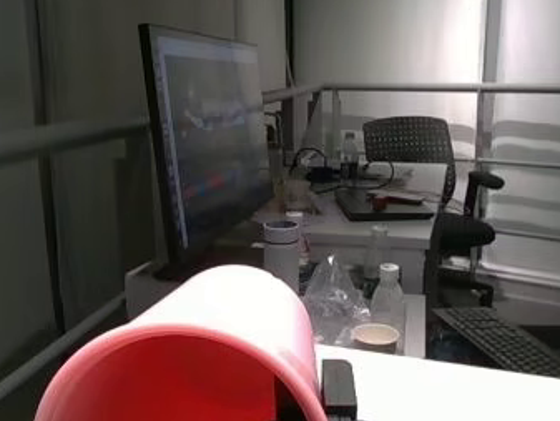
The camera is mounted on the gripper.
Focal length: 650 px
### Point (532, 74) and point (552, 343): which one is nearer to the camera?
point (552, 343)

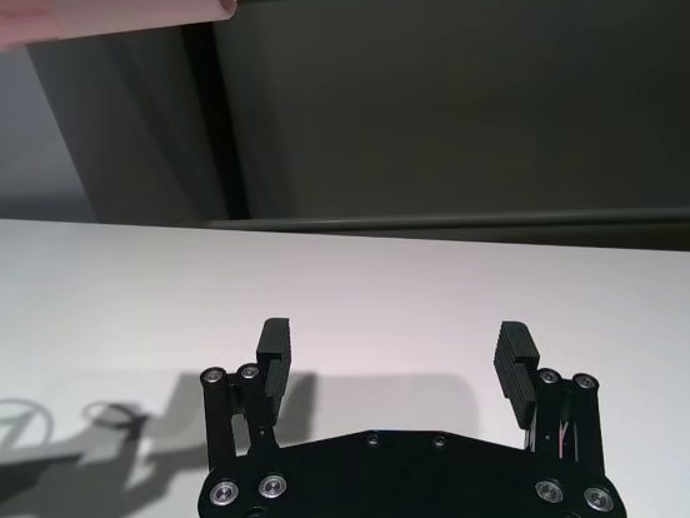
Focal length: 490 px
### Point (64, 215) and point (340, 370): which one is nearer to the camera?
point (340, 370)

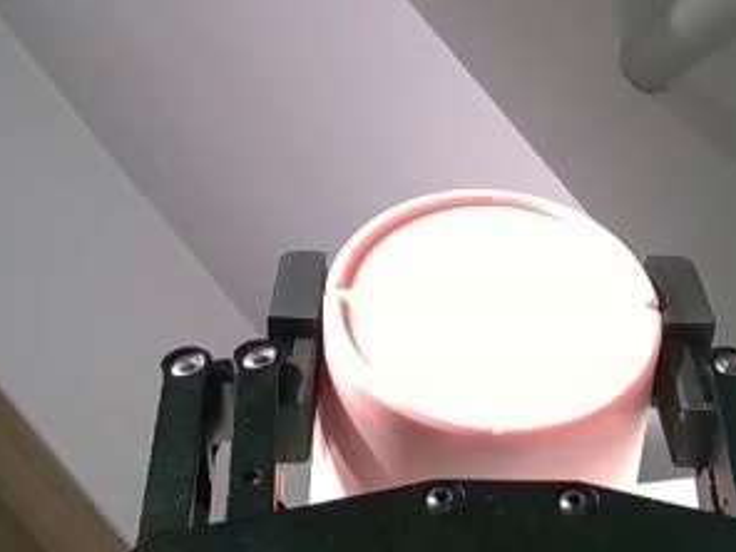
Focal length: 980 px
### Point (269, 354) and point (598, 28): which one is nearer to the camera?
point (269, 354)

